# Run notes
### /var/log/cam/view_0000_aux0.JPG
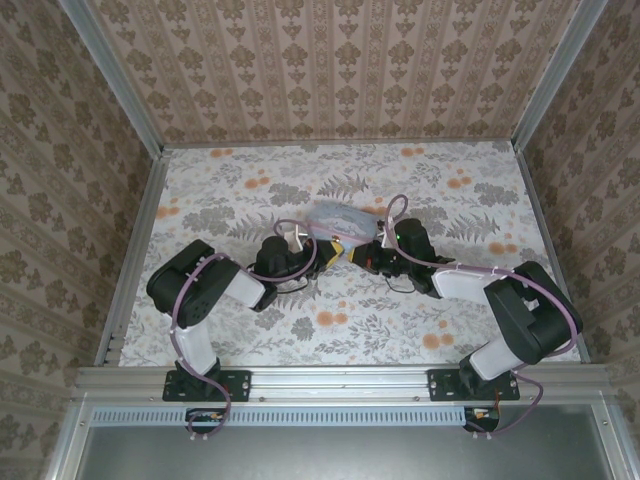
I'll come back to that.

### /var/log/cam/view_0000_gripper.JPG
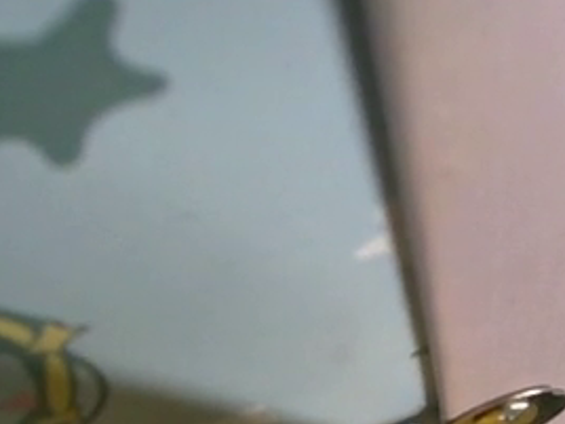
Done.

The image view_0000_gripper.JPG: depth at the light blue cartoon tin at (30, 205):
41 mm
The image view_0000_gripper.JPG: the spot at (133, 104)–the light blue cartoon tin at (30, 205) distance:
8 mm
